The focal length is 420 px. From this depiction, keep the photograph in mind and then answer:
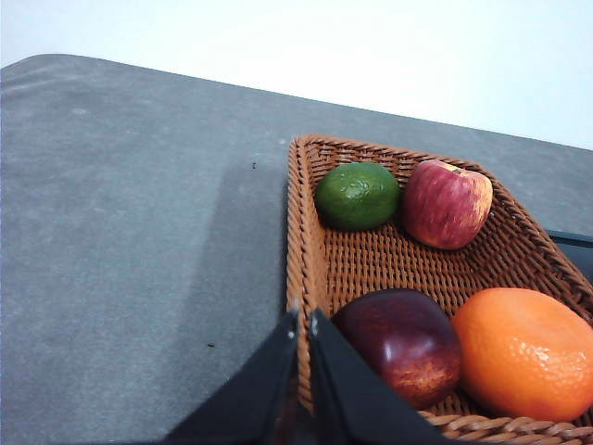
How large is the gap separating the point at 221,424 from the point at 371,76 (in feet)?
2.31

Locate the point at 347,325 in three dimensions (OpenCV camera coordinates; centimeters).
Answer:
(2.0, 5.1, 20.8)

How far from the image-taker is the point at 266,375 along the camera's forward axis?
0.290 ft

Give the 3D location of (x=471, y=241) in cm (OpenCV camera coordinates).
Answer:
(13.7, 1.6, 35.6)

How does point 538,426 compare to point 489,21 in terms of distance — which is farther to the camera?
point 489,21

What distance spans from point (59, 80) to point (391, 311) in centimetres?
57.6

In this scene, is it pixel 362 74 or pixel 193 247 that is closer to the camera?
pixel 193 247

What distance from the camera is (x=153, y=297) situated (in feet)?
0.91

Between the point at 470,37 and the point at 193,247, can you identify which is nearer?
the point at 193,247

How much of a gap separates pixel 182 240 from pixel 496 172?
17.91 inches

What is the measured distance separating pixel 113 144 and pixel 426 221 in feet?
1.08

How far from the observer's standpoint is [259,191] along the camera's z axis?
421 mm

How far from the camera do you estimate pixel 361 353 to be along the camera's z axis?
0.647 feet

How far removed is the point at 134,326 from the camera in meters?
0.26

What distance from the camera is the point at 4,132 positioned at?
0.42 metres

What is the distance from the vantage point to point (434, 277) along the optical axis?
0.34m

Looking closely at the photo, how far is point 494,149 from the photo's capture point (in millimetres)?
680

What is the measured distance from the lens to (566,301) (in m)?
0.28

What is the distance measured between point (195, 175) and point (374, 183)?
0.616 feet

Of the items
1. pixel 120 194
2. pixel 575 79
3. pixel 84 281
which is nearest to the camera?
pixel 84 281

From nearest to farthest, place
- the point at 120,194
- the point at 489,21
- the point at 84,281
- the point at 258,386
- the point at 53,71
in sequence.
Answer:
1. the point at 258,386
2. the point at 84,281
3. the point at 120,194
4. the point at 53,71
5. the point at 489,21

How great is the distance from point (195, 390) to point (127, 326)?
6.1cm

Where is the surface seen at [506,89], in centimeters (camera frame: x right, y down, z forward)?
(33.7, -22.6, 72.2)
